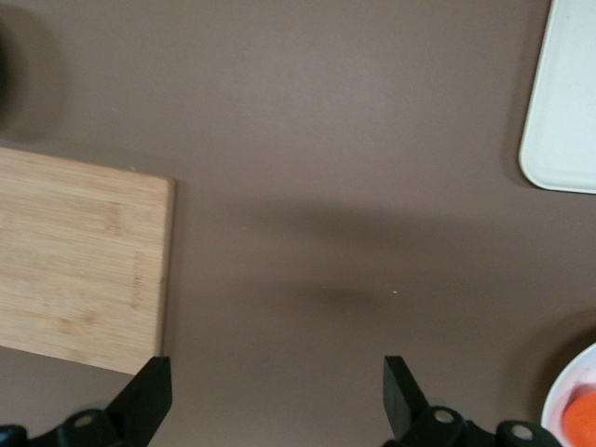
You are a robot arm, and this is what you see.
pointing at the orange seen at column 580, row 414: required horizontal and vertical move
Use cm.
Answer:
right: 30, down: 15
Along the approach axis only, how far from the fingertips to the orange seen at column 580, row 414? Use cm. Leave out the unit.
Answer:
19
